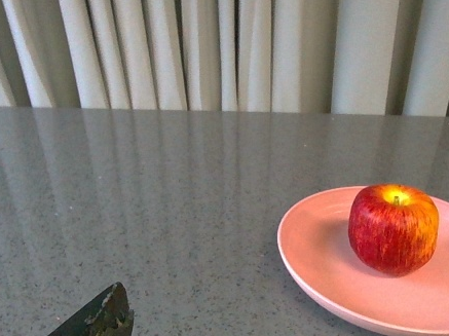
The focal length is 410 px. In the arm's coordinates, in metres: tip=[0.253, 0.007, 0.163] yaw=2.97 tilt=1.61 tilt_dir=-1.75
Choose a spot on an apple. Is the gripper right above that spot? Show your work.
Apple: pixel (393, 228)
Where the gripper would land: below the picture
Error right in the picture ≈ 0.096 m
Error up in the picture ≈ 0.178 m
Picture right, in the arm's axes = (cos(yaw), sin(yaw)) = (cos(2.97), sin(2.97)) = (-0.985, 0.171)
Picture up, in the arm's axes = (-sin(yaw), cos(yaw)) = (-0.171, -0.985)
Move = error right · picture right + error up · picture up = 0.096 · (-0.985, 0.171) + 0.178 · (-0.171, -0.985) = (-0.125, -0.159) m
Target = tip + move = (0.253, 0.007) + (-0.125, -0.159) = (0.128, -0.152) m
Distance to move = √((-0.125)² + (-0.159)²) = 0.202 m
Lined up (within 0.02 m)? 0.202 ≥ 0.02, so no
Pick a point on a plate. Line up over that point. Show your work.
Plate: pixel (442, 300)
Where the gripper would land: below the picture
Error right in the picture ≈ 0.139 m
Error up in the picture ≈ 0.162 m
Picture right, in the arm's axes = (cos(yaw), sin(yaw)) = (cos(2.97), sin(2.97)) = (-0.985, 0.171)
Picture up, in the arm's axes = (-sin(yaw), cos(yaw)) = (-0.171, -0.985)
Move = error right · picture right + error up · picture up = 0.139 · (-0.985, 0.171) + 0.162 · (-0.171, -0.985) = (-0.165, -0.136) m
Target = tip + move = (0.253, 0.007) + (-0.165, -0.136) = (0.088, -0.129) m
Distance to move = √((-0.165)² + (-0.136)²) = 0.214 m
Lined up to begin with (within 0.02 m)? 0.214 ≥ 0.02, so no
